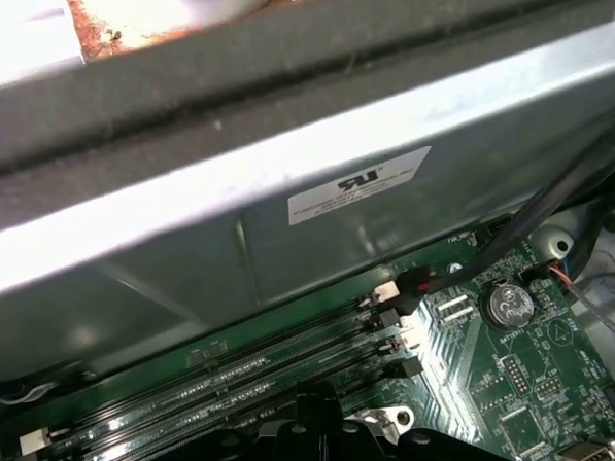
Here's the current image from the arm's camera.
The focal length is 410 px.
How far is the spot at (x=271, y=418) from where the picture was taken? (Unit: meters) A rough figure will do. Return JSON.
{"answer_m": 0.16}
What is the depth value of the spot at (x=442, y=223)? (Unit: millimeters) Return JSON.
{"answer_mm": 168}
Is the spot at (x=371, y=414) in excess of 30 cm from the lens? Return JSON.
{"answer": false}
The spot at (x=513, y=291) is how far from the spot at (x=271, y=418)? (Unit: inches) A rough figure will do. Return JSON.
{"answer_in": 5}
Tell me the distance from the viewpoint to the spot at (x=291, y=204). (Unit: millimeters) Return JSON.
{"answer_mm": 78}
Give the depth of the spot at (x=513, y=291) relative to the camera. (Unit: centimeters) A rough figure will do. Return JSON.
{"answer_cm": 18}
